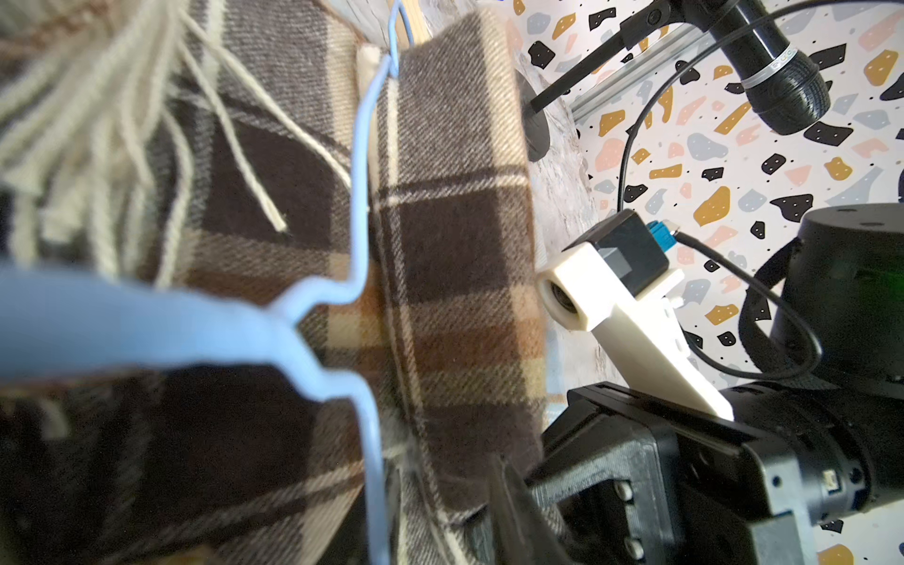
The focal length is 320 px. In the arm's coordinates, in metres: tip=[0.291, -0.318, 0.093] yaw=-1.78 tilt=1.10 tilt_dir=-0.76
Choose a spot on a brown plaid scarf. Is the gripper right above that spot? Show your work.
Brown plaid scarf: pixel (152, 464)
Where the gripper would land: (371, 465)
Offset right in the picture ≈ -0.065 m
Offset up in the picture ≈ 0.005 m
Picture right, in the arm's axes = (cos(yaw), sin(yaw)) = (cos(-1.78), sin(-1.78)) = (-0.208, -0.978)
Picture up, in the arm's axes = (-sin(yaw), cos(yaw)) = (0.978, -0.208)
Move = offset right × picture right + offset up × picture up = -0.065 × (-0.208, -0.978) + 0.005 × (0.978, -0.208) = (0.018, 0.063) m
Goal = tip + move = (0.291, -0.318) + (0.018, 0.063) = (0.309, -0.255) m
Length of the move = √(0.018² + 0.063²) = 0.066 m
Lined up (within 0.02 m)? 0.066 ≥ 0.02, so no
